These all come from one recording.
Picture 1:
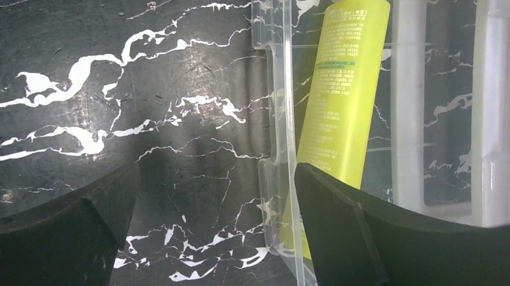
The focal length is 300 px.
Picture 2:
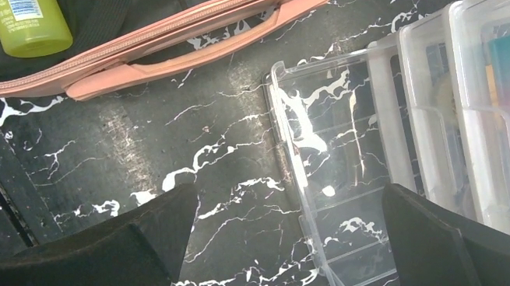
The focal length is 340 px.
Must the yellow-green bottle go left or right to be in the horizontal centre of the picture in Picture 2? right
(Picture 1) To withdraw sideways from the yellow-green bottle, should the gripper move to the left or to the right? left
